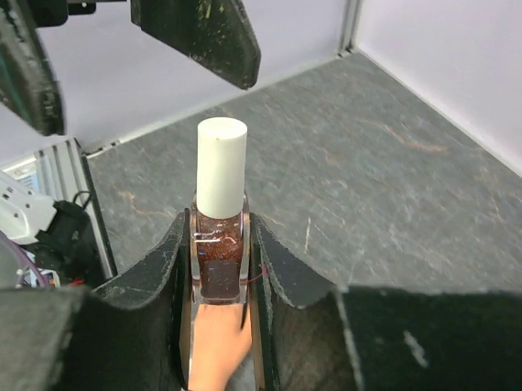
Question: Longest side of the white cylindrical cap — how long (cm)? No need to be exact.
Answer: 3 centimeters

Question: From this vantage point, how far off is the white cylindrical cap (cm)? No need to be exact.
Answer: 11 centimeters

